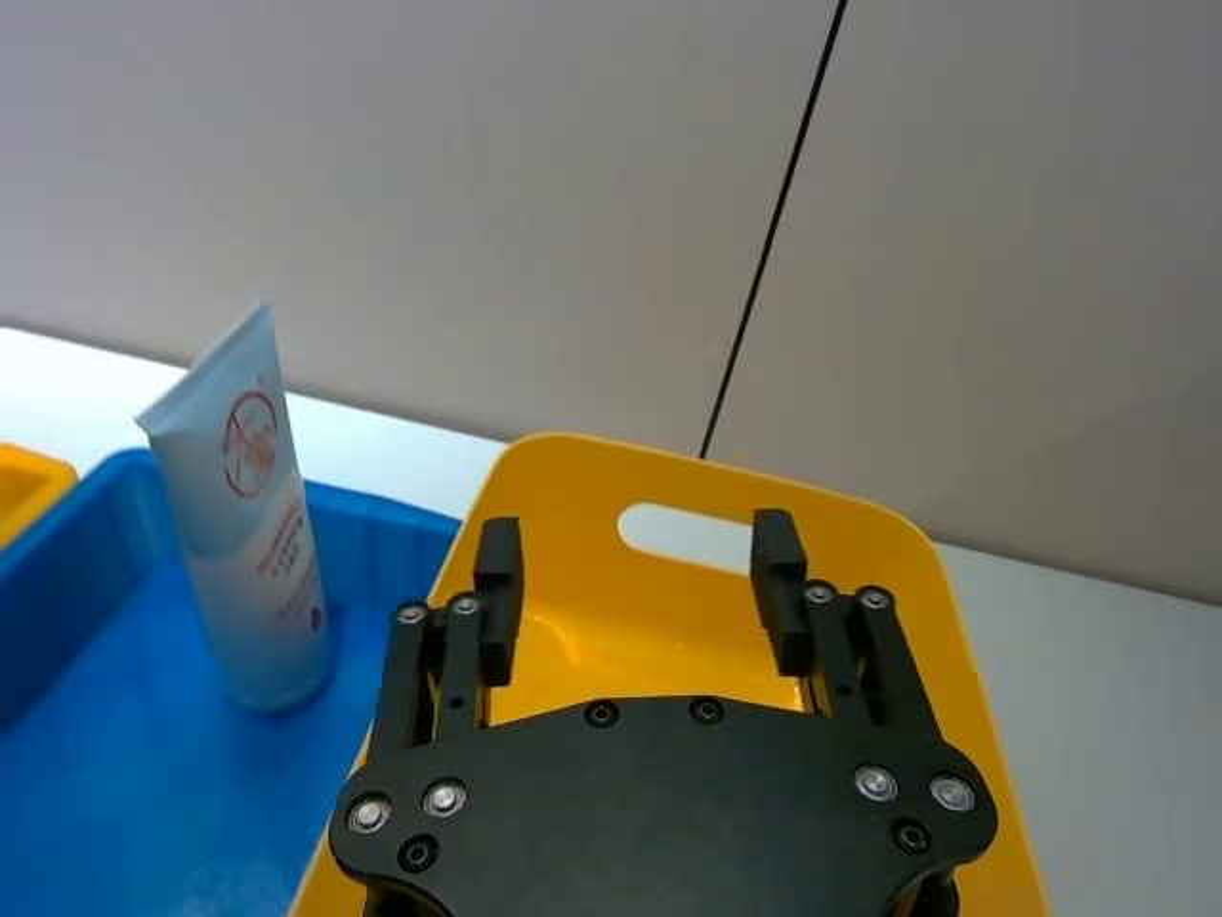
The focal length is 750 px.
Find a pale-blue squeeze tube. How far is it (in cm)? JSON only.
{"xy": [218, 430], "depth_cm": 23.2}
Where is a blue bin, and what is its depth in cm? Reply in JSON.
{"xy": [155, 797], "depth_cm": 28.8}
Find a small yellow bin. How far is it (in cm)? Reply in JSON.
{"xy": [35, 478], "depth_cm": 32.2}
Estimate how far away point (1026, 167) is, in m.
0.329
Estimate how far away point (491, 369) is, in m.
0.462
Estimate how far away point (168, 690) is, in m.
0.319
